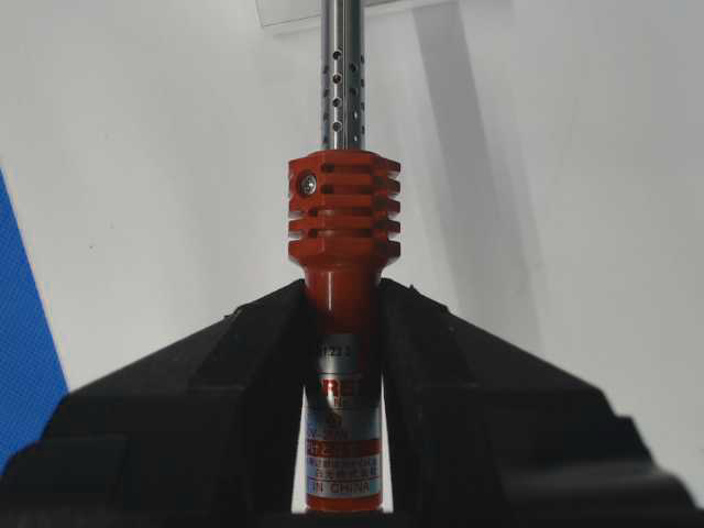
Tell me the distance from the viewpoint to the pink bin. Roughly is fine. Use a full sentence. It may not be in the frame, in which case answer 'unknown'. unknown
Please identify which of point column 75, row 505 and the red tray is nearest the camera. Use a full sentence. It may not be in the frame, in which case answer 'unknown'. unknown
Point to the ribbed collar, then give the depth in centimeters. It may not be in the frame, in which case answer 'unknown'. column 342, row 209, 15 centimeters
